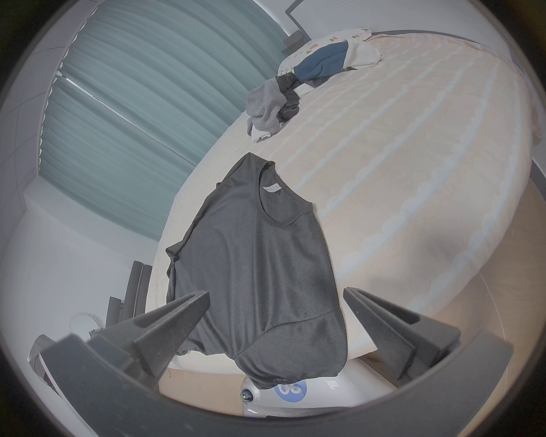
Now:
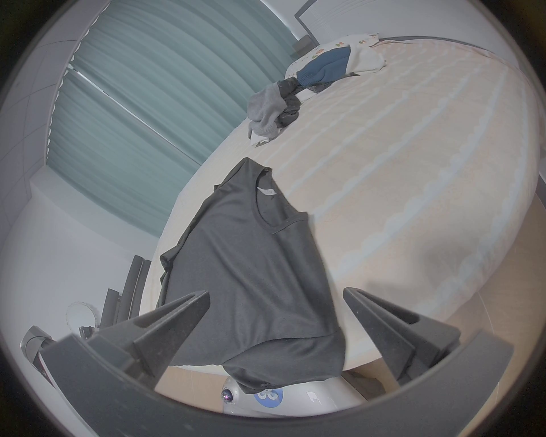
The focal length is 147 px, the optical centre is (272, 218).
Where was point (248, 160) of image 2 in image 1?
[250, 155]
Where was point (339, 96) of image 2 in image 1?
[339, 90]
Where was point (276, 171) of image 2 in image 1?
[282, 165]
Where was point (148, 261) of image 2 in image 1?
[149, 266]
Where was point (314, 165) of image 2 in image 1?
[323, 157]
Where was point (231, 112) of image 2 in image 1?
[225, 110]
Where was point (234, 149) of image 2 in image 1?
[233, 146]
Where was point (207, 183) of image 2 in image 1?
[207, 182]
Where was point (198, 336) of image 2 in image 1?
[215, 337]
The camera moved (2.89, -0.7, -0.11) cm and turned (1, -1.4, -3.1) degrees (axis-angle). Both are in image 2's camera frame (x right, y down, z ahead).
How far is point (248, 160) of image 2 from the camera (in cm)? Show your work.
In image 1: (250, 155)
Lens distortion: small
Corrected for the turn = (250, 155) rotated by (-1, 1.4, 3.1) degrees = (257, 157)
Shift in x = 257 - 248 = 9 px, too small to triangulate
Depth by eye: about 40.6 cm
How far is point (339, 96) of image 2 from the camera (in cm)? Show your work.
In image 1: (339, 90)
Lens distortion: too large to triangulate
Depth by eye: about 29.8 cm
